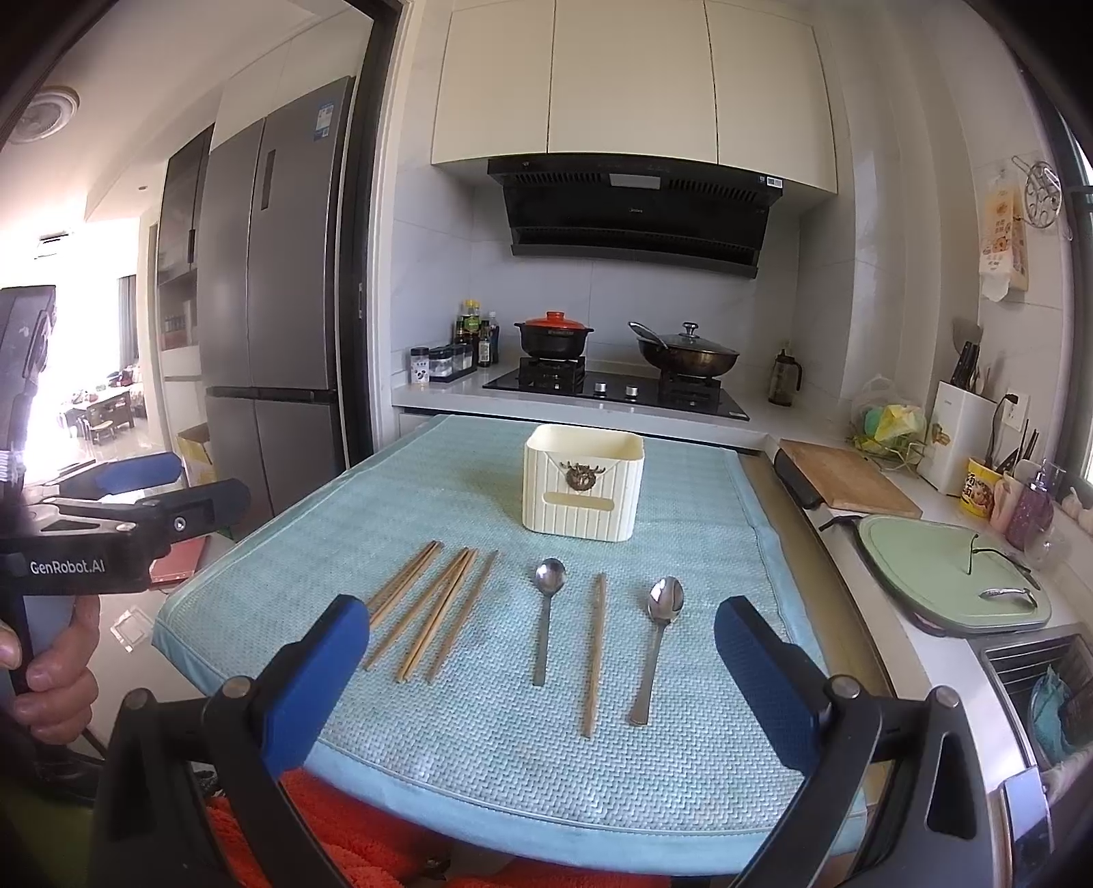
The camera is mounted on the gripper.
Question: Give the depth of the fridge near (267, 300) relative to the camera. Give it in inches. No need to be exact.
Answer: Estimated at 43 inches.

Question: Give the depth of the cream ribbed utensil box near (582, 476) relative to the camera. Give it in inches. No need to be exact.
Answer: Estimated at 22 inches.

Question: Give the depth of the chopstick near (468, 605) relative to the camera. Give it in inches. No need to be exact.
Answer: Estimated at 18 inches.

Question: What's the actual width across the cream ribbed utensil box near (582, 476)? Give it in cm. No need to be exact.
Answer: 16 centimetres or so.

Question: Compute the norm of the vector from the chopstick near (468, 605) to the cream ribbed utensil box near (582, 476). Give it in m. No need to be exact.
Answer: I get 0.22 metres.

